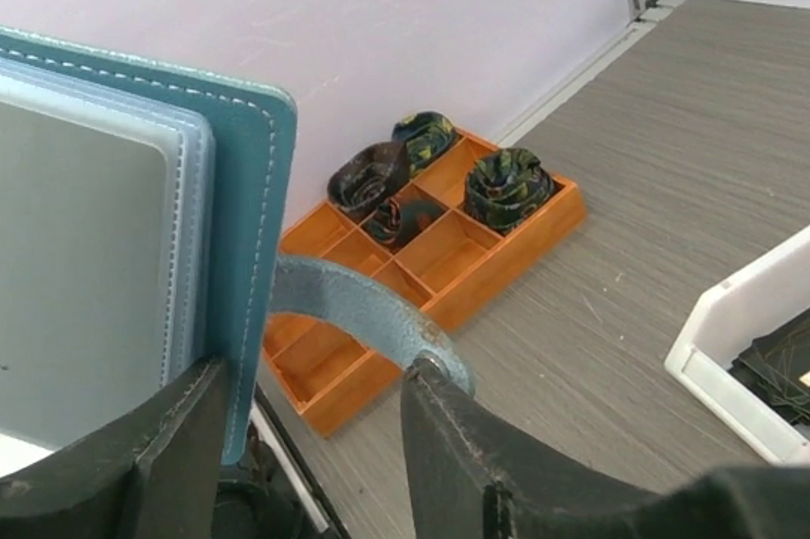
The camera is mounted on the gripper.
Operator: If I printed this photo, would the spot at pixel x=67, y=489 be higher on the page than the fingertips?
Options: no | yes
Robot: no
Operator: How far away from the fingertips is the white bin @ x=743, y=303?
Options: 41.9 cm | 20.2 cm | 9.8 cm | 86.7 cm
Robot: 41.9 cm
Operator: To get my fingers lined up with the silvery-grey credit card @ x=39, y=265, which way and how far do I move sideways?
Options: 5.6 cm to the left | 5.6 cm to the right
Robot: 5.6 cm to the left
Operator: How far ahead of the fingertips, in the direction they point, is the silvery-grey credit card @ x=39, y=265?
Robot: 0.9 cm
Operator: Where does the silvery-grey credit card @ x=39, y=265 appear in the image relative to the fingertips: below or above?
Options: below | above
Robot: above
